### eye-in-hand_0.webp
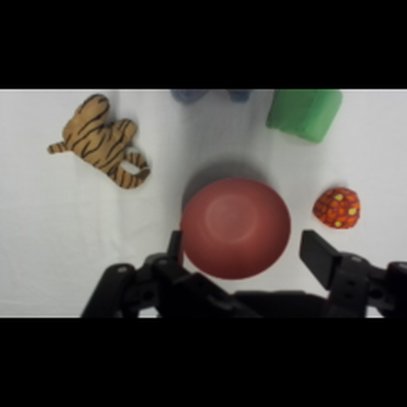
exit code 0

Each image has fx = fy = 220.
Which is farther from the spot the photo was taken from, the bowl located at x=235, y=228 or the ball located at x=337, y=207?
bowl
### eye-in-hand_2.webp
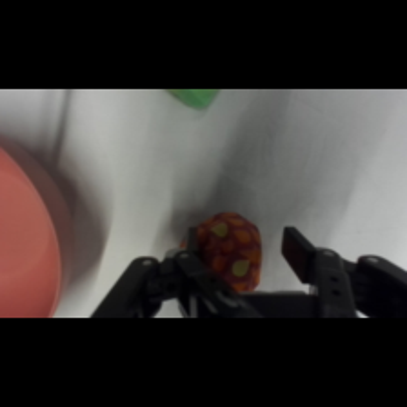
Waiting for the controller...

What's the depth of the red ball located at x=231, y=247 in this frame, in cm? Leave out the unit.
14.1
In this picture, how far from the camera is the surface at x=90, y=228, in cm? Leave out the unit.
18.1
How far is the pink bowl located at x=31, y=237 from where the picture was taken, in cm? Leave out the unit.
17.5
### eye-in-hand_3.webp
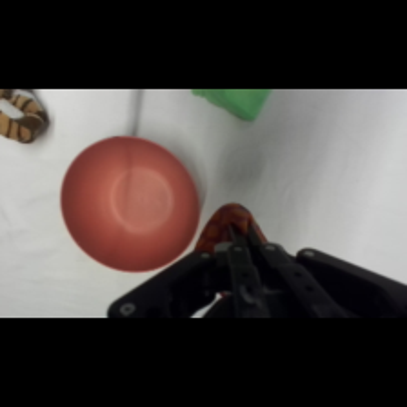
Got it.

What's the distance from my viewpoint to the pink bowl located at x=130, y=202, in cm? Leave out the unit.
33.0
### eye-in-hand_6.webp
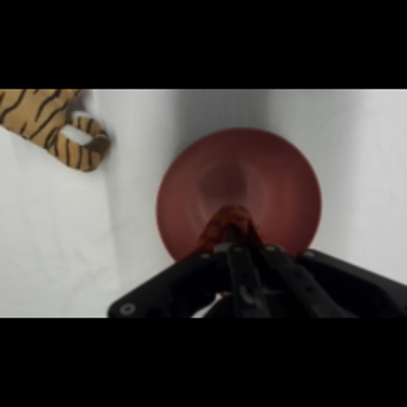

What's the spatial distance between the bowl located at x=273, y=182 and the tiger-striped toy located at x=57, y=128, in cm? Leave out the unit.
24.5
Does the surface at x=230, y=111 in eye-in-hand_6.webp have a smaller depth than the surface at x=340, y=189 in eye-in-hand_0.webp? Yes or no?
Yes.
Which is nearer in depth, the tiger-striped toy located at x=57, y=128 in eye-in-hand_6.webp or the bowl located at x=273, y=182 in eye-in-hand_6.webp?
tiger-striped toy
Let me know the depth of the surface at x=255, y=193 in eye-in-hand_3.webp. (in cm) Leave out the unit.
32.8
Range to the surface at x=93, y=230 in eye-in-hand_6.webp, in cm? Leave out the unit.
30.0
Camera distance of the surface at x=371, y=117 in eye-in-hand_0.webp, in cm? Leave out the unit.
35.7
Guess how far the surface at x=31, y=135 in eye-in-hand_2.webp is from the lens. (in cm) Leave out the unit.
16.6
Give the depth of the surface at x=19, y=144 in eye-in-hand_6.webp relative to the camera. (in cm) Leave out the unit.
27.5
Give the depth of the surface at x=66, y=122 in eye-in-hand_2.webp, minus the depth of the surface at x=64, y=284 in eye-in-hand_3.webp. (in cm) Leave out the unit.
-19.9
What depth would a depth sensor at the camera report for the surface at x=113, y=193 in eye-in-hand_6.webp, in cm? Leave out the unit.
28.9
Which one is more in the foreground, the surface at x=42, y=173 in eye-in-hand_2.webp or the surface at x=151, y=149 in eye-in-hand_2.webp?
surface at x=42, y=173 in eye-in-hand_2.webp
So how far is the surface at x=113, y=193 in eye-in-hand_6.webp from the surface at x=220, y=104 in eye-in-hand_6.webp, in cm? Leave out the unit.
17.7
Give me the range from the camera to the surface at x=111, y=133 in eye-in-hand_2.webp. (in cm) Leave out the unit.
17.0
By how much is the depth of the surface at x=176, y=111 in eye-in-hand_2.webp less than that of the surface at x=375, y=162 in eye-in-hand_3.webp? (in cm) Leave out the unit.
14.5
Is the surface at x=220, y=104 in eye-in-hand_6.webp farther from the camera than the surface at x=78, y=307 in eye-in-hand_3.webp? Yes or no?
No.
